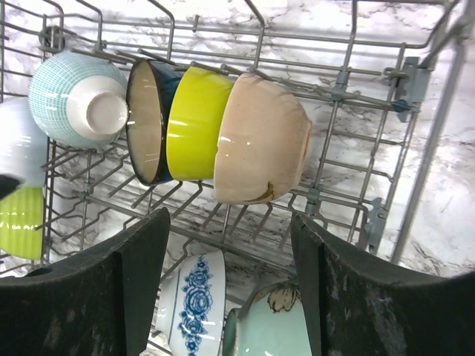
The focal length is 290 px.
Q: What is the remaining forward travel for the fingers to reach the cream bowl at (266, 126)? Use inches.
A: 3.3in
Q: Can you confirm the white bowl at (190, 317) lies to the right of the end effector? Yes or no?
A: no
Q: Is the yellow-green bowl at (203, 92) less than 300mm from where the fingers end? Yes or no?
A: yes
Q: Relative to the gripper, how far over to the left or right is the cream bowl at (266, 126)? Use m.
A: right: 0.025m
